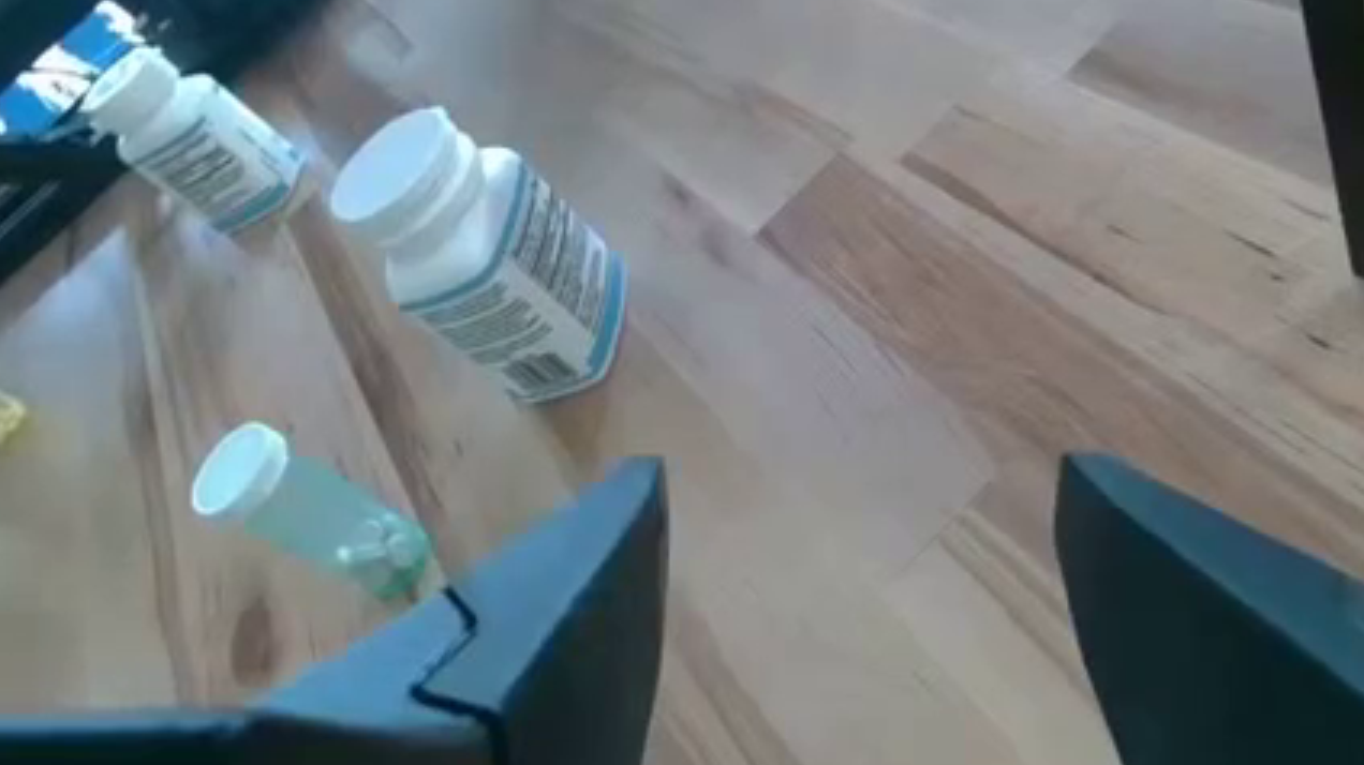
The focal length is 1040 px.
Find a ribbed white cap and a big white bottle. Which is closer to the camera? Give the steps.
Ribbed white cap: at (133, 88), depth ~ 43.8 cm
Big white bottle: at (506, 271), depth ~ 28.1 cm
Depths: 28.1 < 43.8
Closer to the camera: big white bottle
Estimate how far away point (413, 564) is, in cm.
30.4
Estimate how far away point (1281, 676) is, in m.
0.07
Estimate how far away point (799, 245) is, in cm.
30.7
